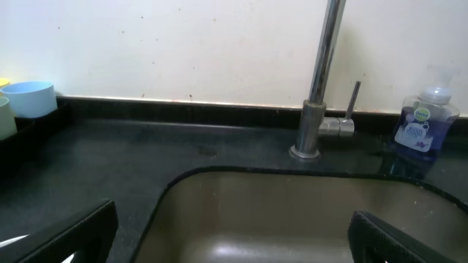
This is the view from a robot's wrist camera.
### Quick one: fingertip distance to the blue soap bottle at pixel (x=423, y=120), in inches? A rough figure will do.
17 in

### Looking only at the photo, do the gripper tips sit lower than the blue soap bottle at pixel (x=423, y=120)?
yes

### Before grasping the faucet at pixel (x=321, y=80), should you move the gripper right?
yes

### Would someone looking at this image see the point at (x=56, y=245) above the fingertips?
no

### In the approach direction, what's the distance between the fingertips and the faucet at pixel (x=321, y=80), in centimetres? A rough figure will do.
28 cm

